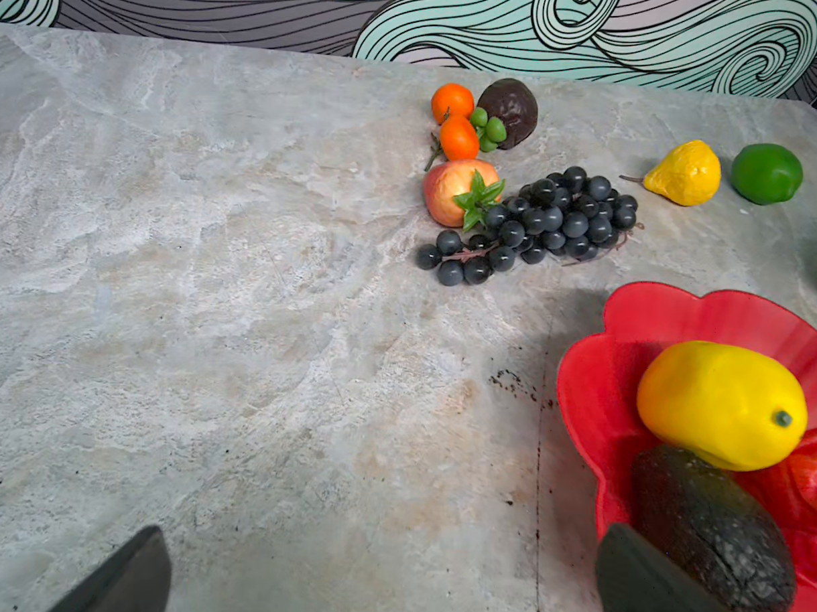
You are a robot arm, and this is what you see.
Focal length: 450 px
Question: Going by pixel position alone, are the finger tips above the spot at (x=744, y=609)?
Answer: Yep.

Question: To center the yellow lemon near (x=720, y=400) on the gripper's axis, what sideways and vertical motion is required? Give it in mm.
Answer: Aligning the claw with the yellow lemon near (x=720, y=400) in the tool frame takes 173 mm right and 63 mm down.

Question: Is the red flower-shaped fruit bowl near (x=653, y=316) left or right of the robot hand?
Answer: Right, that's it.

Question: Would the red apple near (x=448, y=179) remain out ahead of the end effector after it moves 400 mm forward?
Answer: nope

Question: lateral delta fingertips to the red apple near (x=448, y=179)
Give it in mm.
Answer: 54 mm right, more or less.

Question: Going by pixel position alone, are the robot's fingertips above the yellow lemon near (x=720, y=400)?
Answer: Nope.

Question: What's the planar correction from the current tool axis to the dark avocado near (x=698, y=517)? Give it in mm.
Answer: Aligning the claw with the dark avocado near (x=698, y=517) in the gripper's own frame takes 145 mm right and 92 mm down.

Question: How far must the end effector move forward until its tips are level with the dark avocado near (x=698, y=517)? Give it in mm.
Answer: The dark avocado near (x=698, y=517) is 76 mm ahead.

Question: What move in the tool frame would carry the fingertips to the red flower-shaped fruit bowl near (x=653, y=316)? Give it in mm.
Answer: The gripper should go 182 mm right, 63 mm down and 194 mm forward.

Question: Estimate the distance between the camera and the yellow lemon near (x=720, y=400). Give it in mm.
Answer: I'd estimate 228 mm.

